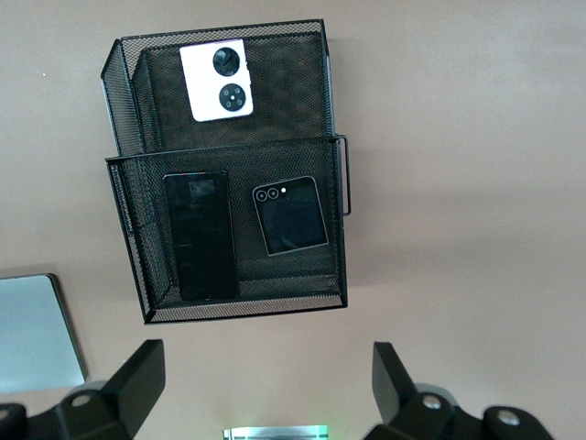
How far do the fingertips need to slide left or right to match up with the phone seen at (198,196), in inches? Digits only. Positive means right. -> -3.8
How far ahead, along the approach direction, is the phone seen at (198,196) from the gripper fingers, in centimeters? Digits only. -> 24.7
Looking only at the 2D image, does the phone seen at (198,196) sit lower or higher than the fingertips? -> higher
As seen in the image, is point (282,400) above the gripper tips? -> no
